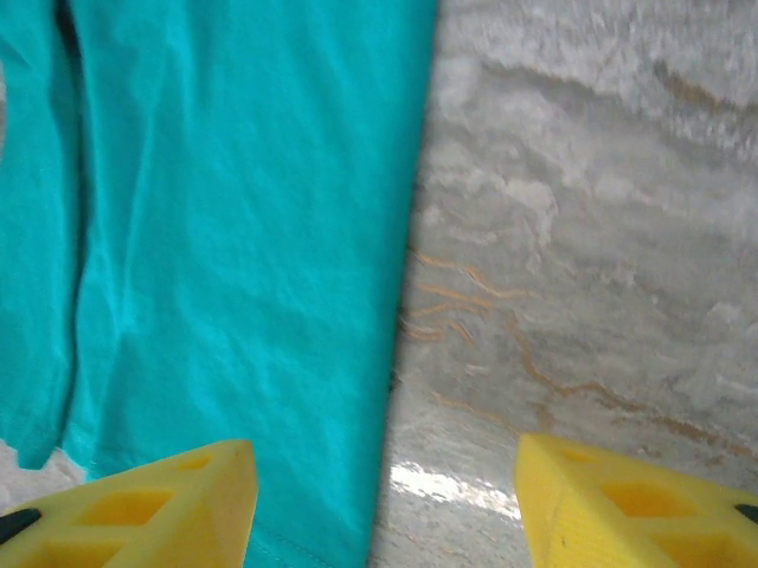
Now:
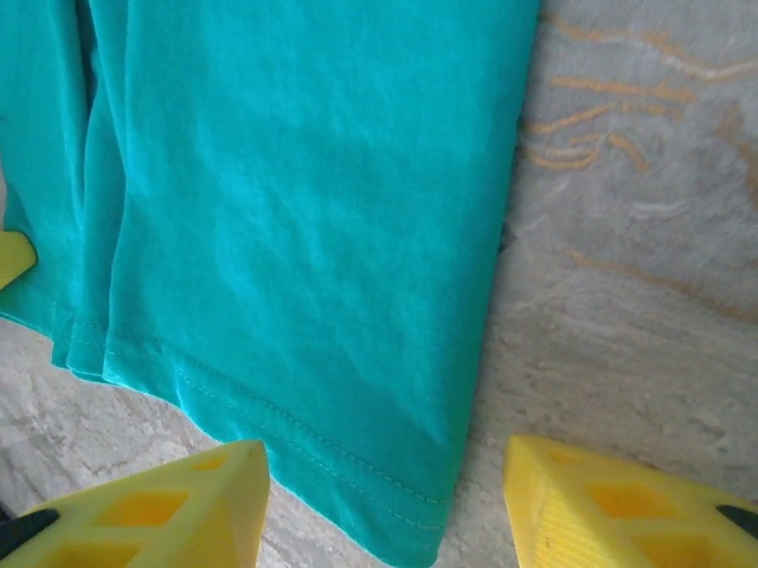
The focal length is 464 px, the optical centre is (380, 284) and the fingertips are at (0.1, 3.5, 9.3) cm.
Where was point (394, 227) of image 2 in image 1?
[320, 372]
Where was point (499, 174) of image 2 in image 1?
[384, 344]
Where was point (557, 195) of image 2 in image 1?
[423, 356]
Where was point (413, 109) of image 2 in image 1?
[331, 298]
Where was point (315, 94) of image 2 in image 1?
[268, 276]
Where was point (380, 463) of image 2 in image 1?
[311, 548]
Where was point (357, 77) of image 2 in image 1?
[295, 271]
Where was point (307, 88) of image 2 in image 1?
[263, 272]
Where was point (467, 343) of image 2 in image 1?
[372, 454]
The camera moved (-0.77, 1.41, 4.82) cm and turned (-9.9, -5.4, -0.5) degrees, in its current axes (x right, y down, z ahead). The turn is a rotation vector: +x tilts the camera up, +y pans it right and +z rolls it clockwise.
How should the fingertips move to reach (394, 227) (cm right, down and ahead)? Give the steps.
Match in image 1: (320, 372)
Lens distortion: small
Corrected for the turn = (320, 372) rotated by (9.9, 5.4, 0.5) degrees = (364, 290)
Shift in y = 290 - 227 = 63 px
Pixels from centre = 290 - 284 = 6 px
Depth = (focal length * move down - pixels from centre * move ahead) / shift = (464 * 1.41 - 6 * 4.82) / 63 = (654.24 - 28.92) / 63 = 625.32 / 63 = 9.9 cm
Right of the camera = (x - centre x) * depth / focal length = (394 - 380) * 9.9 / 464 = 0.3 cm
Down from the camera = (y - centre y) * depth / focal length = (227 - 284) * 9.9 / 464 = -1.2 cm
Offset = (right, down, depth) - fingertips = (0.3, -1.2, 9.9) - (0.1, 3.5, 9.3) = (0.2, -4.7, 0.6) cm
Would the fingertips close on that exact spot? no
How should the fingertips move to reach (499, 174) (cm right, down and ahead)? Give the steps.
Match in image 1: (384, 344)
Lens distortion: small
Corrected for the turn = (384, 344) rotated by (9.9, 5.4, 0.5) degrees = (428, 264)
Shift in y = 264 - 174 = 90 px
Pixels from centre = 264 - 284 = -20 px
Depth = (focal length * move down - pixels from centre * move ahead) / shift = (464 * 1.41 - (-20) * 4.82) / 90 = (654.24 - (-96.4)) / 90 = 750.64 / 90 = 8.3 cm
Right of the camera = (x - centre x) * depth / focal length = (499 - 380) * 8.3 / 464 = 2.1 cm
Down from the camera = (y - centre y) * depth / focal length = (174 - 284) * 8.3 / 464 = -2.0 cm
Offset = (right, down, depth) - fingertips = (2.1, -2.0, 8.3) - (0.1, 3.5, 9.3) = (2.0, -5.5, -1.0) cm
Would the fingertips close on that exact spot? no
